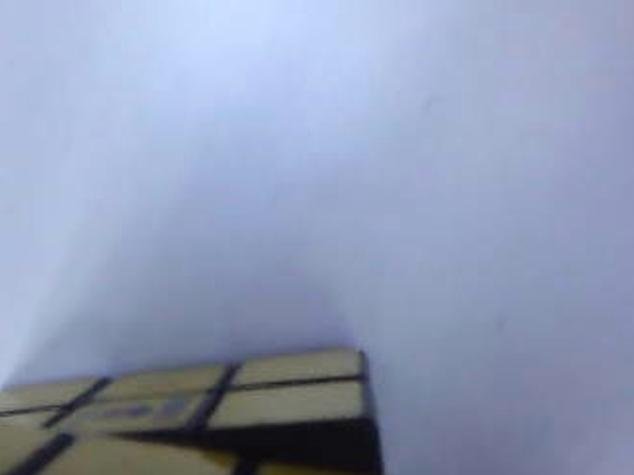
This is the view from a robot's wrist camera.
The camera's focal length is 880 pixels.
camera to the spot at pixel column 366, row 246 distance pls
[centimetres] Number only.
12.9
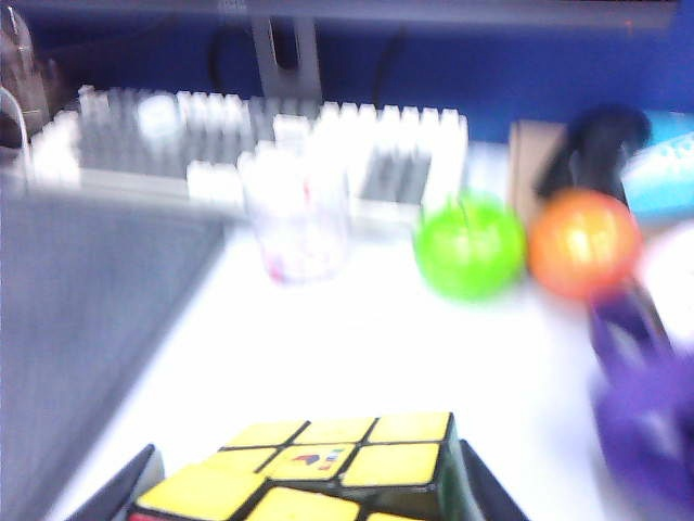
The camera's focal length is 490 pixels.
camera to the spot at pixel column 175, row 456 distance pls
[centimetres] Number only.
29.8
